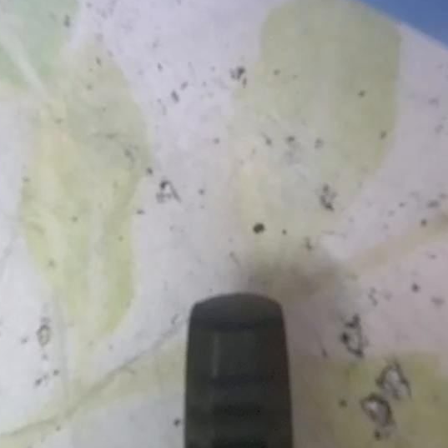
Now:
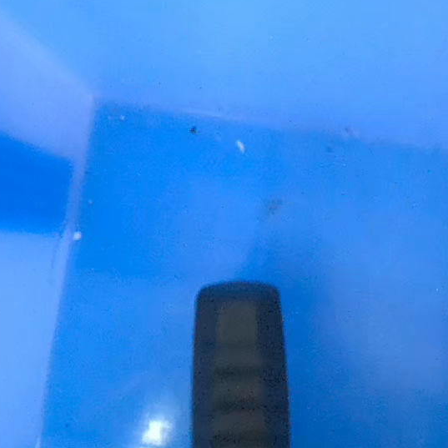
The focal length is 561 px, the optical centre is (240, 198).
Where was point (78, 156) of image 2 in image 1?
out of view
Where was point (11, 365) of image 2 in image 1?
out of view
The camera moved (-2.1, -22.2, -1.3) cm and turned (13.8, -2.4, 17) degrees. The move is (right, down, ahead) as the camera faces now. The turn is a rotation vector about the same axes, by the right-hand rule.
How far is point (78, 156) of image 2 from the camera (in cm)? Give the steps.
Match in image 1: out of view, so can't triangulate
Estimated depth ≈ 12.2 cm
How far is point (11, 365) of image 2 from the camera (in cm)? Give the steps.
Match in image 1: out of view, so can't triangulate
Estimated depth ≈ 10.9 cm
